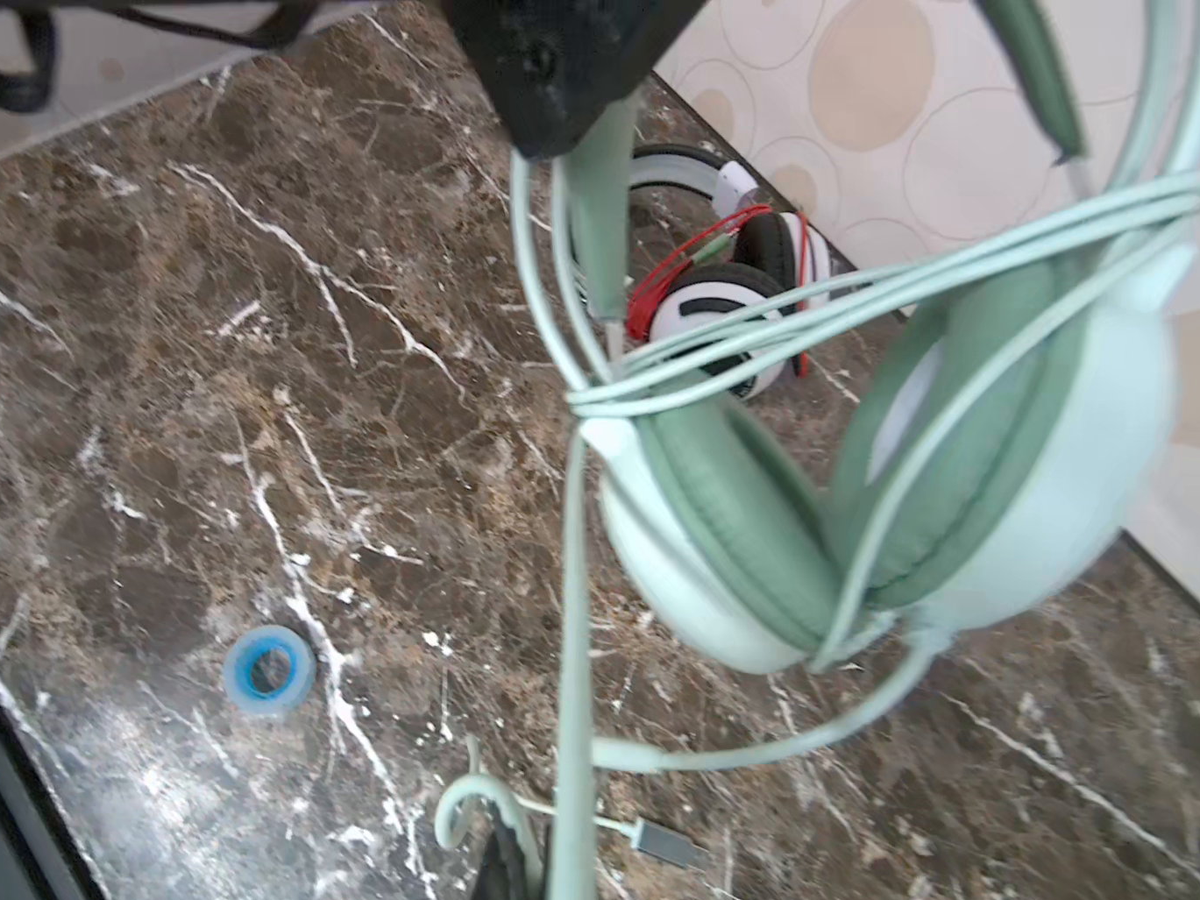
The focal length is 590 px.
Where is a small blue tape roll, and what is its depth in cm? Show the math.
Location: (266, 703)
Endpoints: (234, 644), (303, 698)
Apparent size = sqrt((303 - 234)^2 + (698 - 644)^2) = 88 px
Physical size: about 5.3 cm
Depth = focal length * physical size / apparent size = 590 * 5.3 / 88 = 35.5 cm
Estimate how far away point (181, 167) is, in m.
0.48
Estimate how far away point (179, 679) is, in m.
0.36
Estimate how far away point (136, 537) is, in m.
0.39
